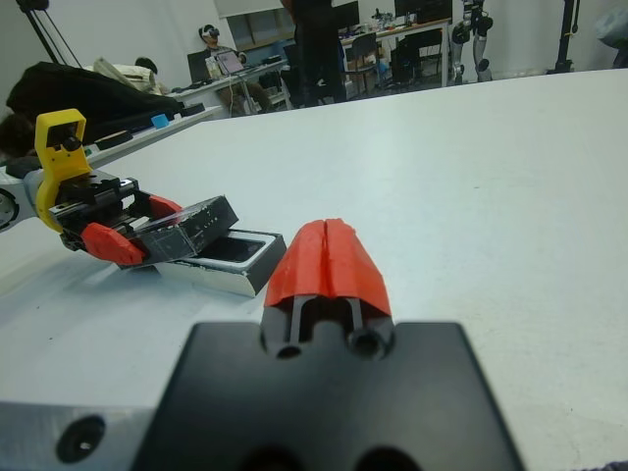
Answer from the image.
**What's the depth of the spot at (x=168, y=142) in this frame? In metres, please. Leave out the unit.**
0.790

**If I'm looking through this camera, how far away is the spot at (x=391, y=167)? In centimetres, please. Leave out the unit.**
34.0

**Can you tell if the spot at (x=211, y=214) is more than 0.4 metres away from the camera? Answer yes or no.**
no

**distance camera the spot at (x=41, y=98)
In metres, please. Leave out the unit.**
1.060

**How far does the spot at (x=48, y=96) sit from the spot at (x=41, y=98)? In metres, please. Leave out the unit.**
0.032

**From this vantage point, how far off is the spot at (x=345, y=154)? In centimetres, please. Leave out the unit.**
41.1

